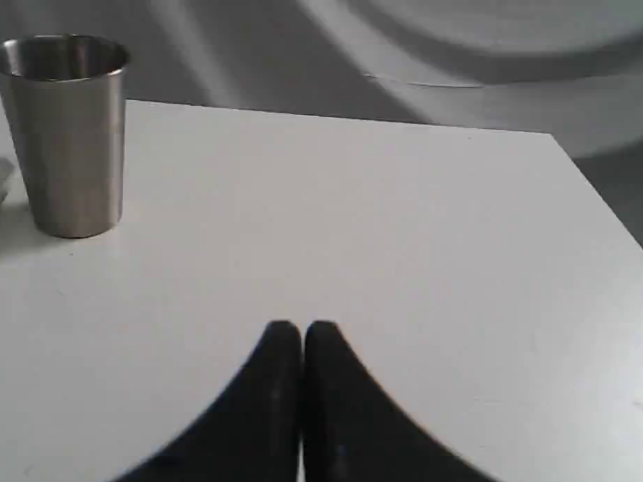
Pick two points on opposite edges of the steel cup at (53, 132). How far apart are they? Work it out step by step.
Real span ≈ 14.0 cm
Edge pixels: (49, 234), (57, 35)
Span in pixels = √((57 - 49)² + (234 - 35)²) = 199 px
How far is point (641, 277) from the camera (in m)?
0.492
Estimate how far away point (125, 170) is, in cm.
53.2
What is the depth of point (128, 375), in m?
0.342
